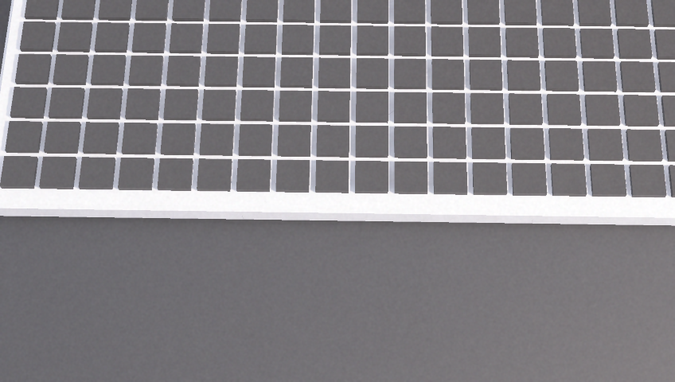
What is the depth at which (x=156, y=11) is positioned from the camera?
1.938ft

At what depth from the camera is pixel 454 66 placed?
577mm

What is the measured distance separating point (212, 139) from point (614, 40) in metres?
0.210

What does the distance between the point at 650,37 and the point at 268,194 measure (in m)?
0.212

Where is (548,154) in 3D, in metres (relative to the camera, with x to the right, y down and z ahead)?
(0.103, -0.018, 0.561)

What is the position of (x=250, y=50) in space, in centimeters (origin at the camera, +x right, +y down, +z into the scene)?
(-4.4, -7.1, 58.1)

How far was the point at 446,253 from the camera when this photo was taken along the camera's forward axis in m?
0.556

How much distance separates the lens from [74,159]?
1.831 feet

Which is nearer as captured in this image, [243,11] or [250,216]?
[250,216]

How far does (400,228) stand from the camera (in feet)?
1.841

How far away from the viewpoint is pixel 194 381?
53.2 cm

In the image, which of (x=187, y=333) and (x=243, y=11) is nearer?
(x=187, y=333)

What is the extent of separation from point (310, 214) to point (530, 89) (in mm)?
127

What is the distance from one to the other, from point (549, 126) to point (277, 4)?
0.500 feet

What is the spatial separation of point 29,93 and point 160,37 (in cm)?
7.1

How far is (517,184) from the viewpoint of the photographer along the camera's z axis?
1.809 ft

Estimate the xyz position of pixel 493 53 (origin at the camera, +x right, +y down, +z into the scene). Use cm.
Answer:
(7.9, -6.9, 58.0)

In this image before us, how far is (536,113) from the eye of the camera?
56.6 cm

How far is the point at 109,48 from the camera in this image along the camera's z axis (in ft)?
1.910

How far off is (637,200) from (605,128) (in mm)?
41
